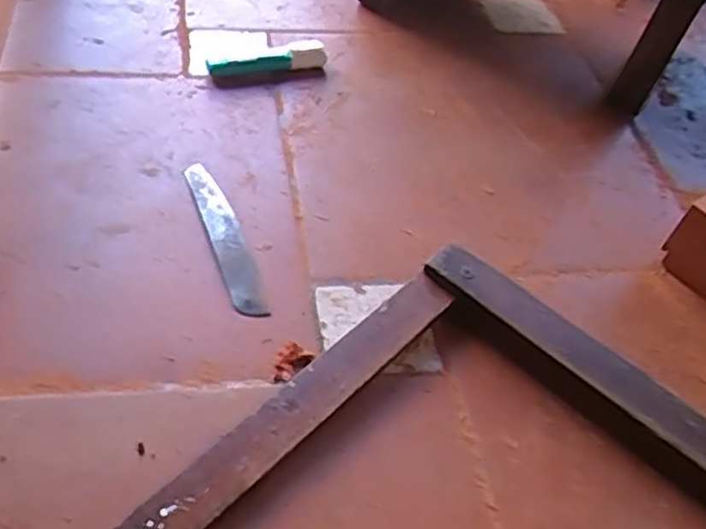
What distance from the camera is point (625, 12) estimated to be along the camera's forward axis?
813 mm

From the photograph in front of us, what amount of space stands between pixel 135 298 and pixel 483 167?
291 millimetres

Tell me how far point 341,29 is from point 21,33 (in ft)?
0.95

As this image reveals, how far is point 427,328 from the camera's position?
1.416 feet

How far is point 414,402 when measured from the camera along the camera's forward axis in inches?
16.04

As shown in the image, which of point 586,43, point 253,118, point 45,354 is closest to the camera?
point 45,354

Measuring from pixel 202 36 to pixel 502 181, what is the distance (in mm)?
293

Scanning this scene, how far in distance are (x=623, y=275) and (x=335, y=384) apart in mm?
240

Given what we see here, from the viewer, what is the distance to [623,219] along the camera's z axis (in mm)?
544

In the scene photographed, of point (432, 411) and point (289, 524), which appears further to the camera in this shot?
point (432, 411)

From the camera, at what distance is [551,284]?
48.9 cm

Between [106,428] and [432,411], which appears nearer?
[106,428]

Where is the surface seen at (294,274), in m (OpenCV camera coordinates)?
(-0.039, 0.007, 0.453)

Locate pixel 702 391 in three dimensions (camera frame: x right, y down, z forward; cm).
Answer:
(21.3, 7.8, 45.3)

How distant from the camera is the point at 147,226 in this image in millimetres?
456

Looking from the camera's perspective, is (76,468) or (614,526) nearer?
(76,468)

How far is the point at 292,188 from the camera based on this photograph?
506 millimetres

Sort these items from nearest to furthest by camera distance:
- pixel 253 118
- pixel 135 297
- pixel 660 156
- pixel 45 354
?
1. pixel 45 354
2. pixel 135 297
3. pixel 253 118
4. pixel 660 156

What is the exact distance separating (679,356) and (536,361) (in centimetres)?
11.0

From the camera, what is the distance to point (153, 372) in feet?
1.28

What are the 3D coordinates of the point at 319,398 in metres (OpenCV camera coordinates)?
(-0.019, 0.074, 0.384)

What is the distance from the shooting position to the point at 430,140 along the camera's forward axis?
56.5 cm

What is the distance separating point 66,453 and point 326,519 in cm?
13.9
